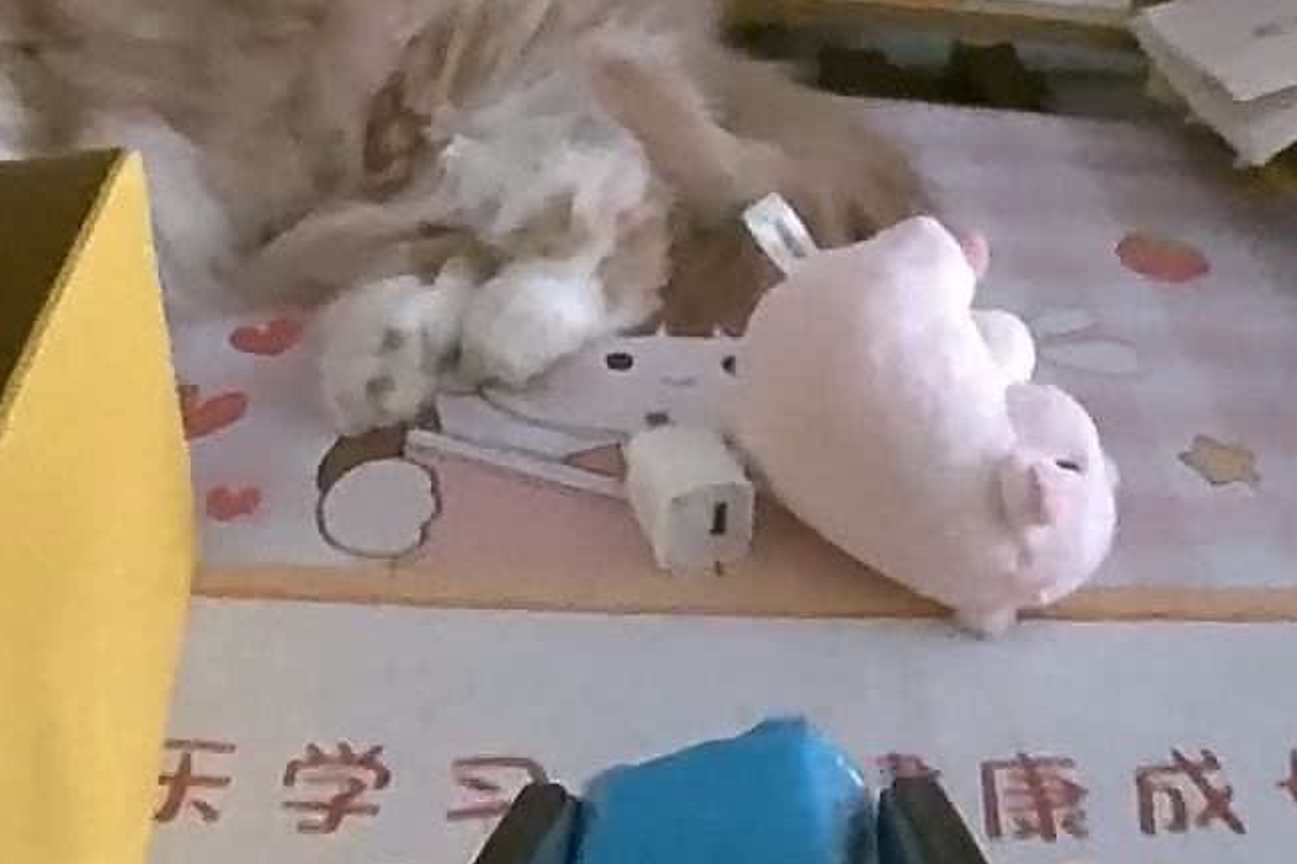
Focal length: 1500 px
Trimming a strip off just one side edge, which side, right or left, would you crop to cut out the pink plush pig but keep the white charger?
A. left
B. right
B
If the white charger and the pink plush pig exchange spots in this image, where does the white charger sit relative to the pink plush pig, right or left?
A. right
B. left
A
Is the part of the yellow cardboard box seen at (17, 536) lost if only the left half of the frame is kept?
A. no
B. yes
A
Suppose you tipped the photo onto its side so its top edge faced right. Which of the white charger or the fluffy cat would sit nearer the right edge?
A. the white charger
B. the fluffy cat
B
Would the gripper need to open wider for the pink plush pig than for the white charger?
A. no
B. yes
B
Set down on a tray, which would leave more free space on it, the white charger or the pink plush pig?
A. the white charger
B. the pink plush pig
A
